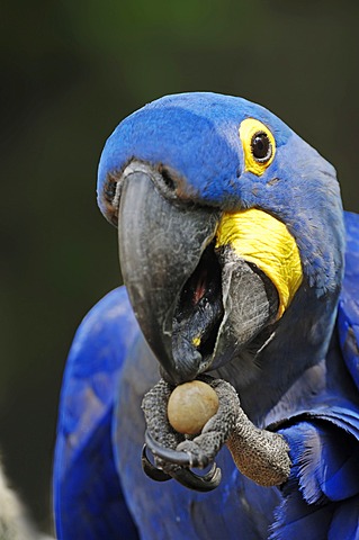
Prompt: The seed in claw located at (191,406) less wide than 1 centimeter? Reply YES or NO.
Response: NO

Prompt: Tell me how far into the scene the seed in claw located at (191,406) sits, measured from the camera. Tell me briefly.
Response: Maybe 64.7 centimeters.

